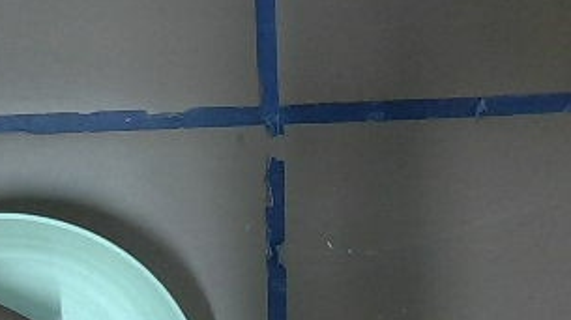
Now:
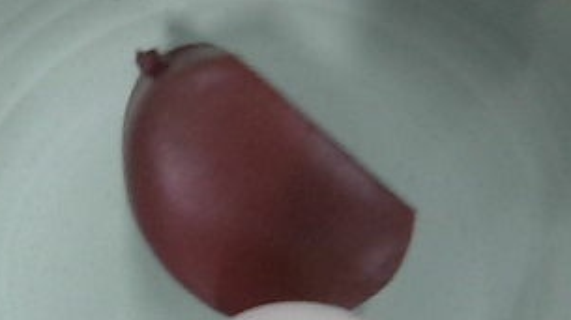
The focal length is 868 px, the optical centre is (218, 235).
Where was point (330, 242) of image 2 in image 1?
out of view
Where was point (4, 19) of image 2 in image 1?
out of view
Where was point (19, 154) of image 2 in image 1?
out of view
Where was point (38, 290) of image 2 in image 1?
out of view
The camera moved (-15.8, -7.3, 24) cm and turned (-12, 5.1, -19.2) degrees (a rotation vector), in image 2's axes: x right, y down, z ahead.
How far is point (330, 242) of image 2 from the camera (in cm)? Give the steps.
In image 1: out of view, so can't triangulate
Depth ≈ 16.7 cm
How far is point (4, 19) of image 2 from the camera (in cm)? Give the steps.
In image 1: out of view, so can't triangulate
Depth ≈ 17.9 cm
